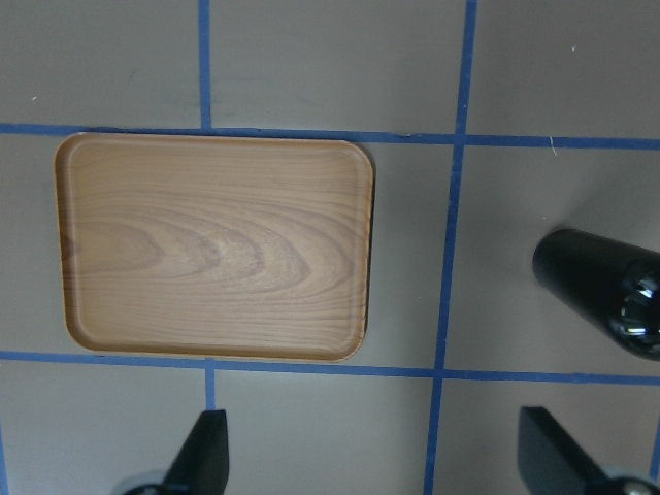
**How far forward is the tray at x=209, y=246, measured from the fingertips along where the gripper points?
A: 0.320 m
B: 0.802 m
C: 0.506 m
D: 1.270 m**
A

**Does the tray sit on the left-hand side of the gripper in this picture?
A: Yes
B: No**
A

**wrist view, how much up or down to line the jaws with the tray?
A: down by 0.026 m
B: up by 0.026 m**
B

